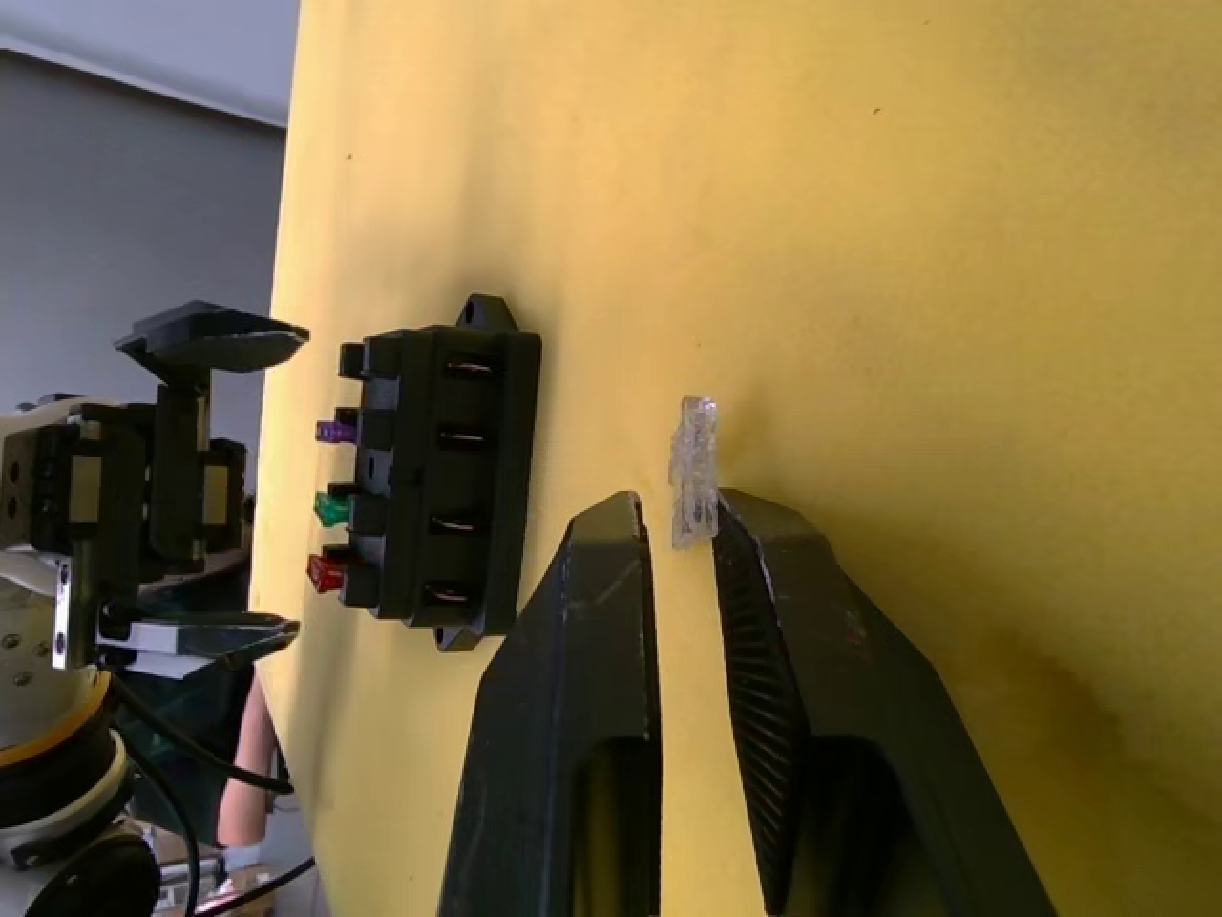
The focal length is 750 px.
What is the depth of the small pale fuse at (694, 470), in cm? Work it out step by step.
True size ~ 2.0 cm
Edge pixels: (694, 396), (694, 545)
Size in pixels = 545 - 396 = 149 px
Distance from the camera = focal length * true size / size in pixels = 750 * 2.0 / 149 = 10.1 cm
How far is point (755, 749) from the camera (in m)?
0.076
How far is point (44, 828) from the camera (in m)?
0.311
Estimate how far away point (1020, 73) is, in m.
0.076
